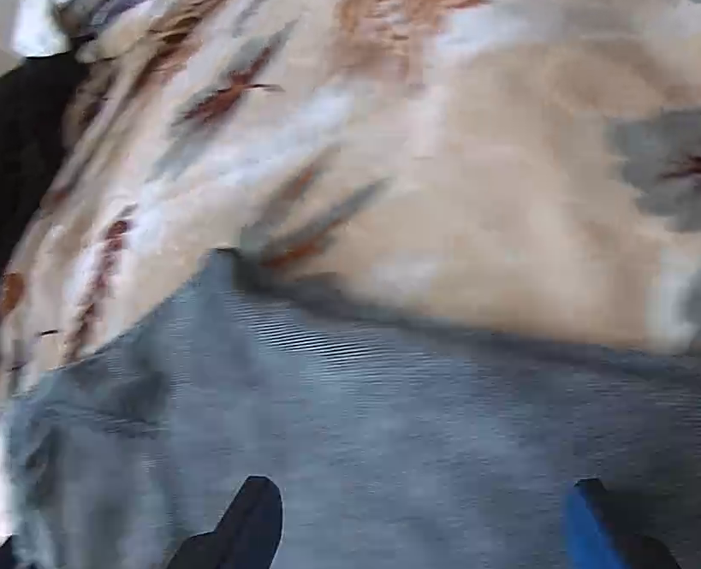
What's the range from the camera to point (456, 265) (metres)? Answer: 0.181 m
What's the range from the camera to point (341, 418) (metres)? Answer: 0.169 m
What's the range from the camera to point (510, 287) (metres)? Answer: 0.163 m
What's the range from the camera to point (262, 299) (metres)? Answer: 0.206 m
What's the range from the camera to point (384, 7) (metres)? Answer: 0.282 m
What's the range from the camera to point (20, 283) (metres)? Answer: 0.515 m
